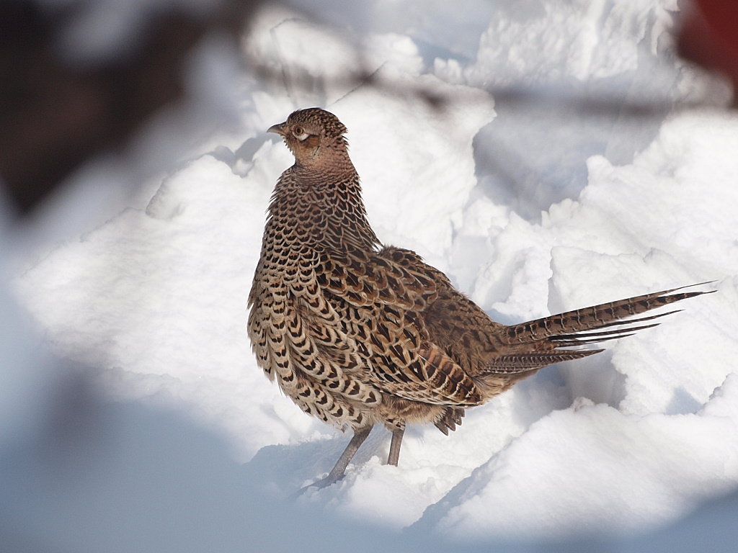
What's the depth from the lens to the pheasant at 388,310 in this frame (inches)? 32.7 inches
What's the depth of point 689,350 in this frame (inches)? 37.7 inches
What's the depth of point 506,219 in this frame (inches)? 46.1 inches
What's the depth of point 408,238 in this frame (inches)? 45.6 inches
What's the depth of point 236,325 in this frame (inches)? 41.4 inches
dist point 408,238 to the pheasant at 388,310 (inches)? 13.3 inches
